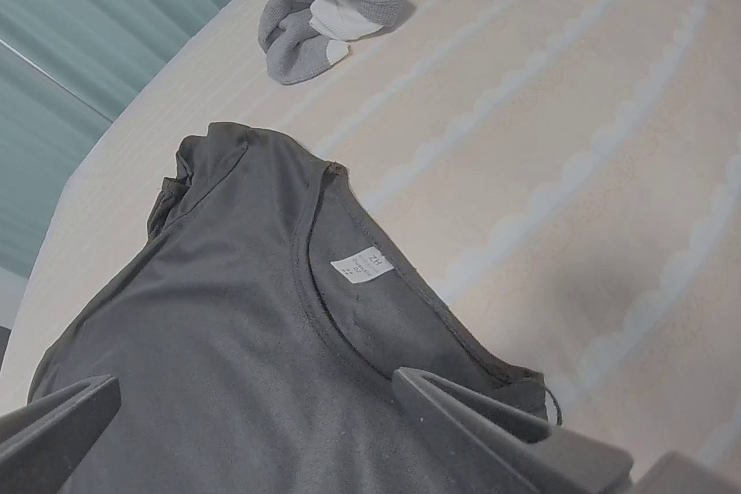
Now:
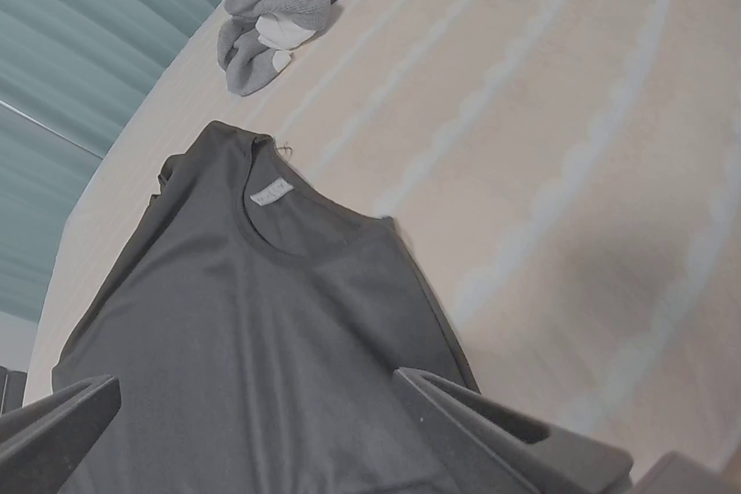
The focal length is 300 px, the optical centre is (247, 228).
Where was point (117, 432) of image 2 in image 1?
[102, 442]
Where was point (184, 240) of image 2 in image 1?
[200, 244]
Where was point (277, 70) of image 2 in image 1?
[331, 62]
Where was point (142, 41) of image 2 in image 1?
[170, 4]
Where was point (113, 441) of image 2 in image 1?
[96, 449]
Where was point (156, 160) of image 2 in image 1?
[173, 135]
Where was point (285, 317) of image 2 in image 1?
[322, 377]
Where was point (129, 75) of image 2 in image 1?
[150, 38]
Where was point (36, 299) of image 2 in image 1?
[27, 252]
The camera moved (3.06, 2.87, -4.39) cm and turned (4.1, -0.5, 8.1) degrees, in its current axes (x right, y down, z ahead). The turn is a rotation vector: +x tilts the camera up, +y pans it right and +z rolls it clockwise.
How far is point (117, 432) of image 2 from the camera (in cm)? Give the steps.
Same point in image 1: (102, 442)
Lens distortion: too large to triangulate
Depth ~ 27.8 cm
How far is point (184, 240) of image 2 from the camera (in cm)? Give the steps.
Same point in image 1: (200, 244)
Lens distortion: small
With the camera's turn undone = (200, 244) rotated by (-4.1, 0.5, -8.1) degrees = (207, 272)
Parallax in y = 272 - 240 = 32 px
Pixels from centre = 272 - 228 = 44 px
Depth = (focal length * move down - pixels from centre * move ahead) / parallax = (300 * 2.87 - 44 * (-4.39)) / 32 = (861 - (-193.16)) / 32 = 1054.16 / 32 = 32.9 cm
